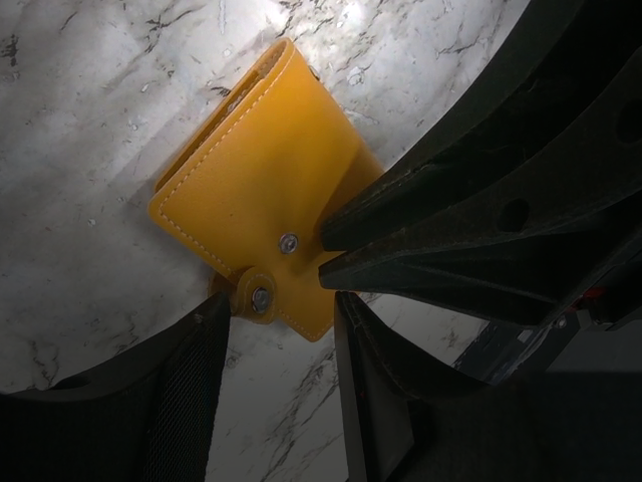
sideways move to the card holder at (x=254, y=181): 9 millimeters left.
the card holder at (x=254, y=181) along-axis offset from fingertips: 34 millimeters.
